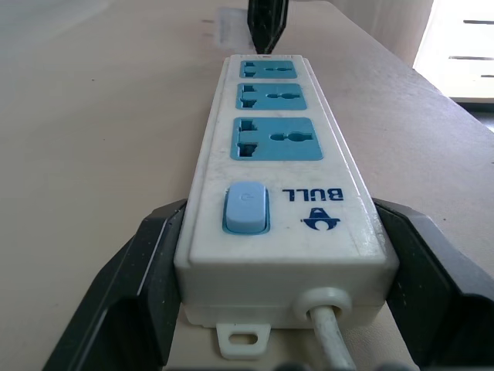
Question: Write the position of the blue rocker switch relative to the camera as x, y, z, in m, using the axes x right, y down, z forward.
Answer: 0.000, 0.007, 0.082

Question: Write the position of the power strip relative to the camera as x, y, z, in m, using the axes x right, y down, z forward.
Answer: 0.009, 0.014, 0.079

